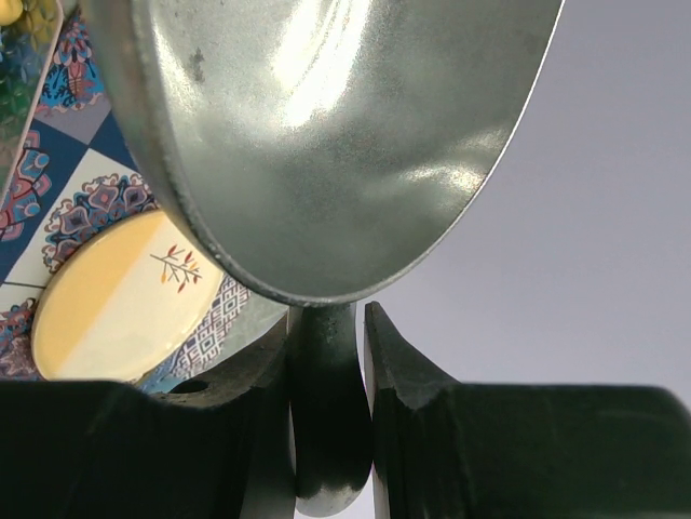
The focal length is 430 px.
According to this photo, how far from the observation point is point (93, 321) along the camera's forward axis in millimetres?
382

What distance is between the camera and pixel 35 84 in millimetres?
222

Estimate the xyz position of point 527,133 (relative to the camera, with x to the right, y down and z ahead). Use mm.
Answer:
(182, -130, 444)

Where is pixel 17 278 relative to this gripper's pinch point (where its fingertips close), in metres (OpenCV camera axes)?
(-0.245, -0.003, 0.164)

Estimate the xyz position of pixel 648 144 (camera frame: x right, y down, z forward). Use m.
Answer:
(0.270, -0.104, 0.386)

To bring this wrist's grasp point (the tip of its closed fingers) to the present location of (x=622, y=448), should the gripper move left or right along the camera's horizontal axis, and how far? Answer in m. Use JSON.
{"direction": "right", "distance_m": 0.026}

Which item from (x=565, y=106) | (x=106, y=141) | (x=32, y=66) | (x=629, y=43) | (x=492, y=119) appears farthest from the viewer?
(x=565, y=106)

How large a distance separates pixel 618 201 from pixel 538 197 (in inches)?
3.02

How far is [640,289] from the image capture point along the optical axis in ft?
1.451

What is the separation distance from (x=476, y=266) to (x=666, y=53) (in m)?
0.289

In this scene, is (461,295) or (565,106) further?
(461,295)

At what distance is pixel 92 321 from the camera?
38.1 cm

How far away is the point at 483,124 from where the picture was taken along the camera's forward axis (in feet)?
0.456

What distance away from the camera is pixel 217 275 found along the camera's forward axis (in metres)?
0.508

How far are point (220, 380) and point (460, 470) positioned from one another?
58mm

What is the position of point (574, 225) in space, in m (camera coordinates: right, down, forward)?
(0.238, -0.035, 0.456)

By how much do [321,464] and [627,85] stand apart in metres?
0.426

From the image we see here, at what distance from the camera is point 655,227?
1.348 feet

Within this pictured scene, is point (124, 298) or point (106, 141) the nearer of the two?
point (106, 141)

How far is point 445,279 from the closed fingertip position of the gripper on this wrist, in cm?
45.7

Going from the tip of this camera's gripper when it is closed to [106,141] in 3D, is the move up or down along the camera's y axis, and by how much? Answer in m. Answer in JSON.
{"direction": "up", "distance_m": 0.106}

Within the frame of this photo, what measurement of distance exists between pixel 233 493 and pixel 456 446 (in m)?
0.025

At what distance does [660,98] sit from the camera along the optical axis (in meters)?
0.366

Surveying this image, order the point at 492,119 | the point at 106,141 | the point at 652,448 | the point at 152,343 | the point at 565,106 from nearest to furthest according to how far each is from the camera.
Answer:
1. the point at 652,448
2. the point at 492,119
3. the point at 106,141
4. the point at 565,106
5. the point at 152,343

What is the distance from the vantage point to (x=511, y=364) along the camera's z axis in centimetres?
57.7

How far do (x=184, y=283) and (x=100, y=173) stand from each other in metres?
0.168

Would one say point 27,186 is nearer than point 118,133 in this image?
Yes
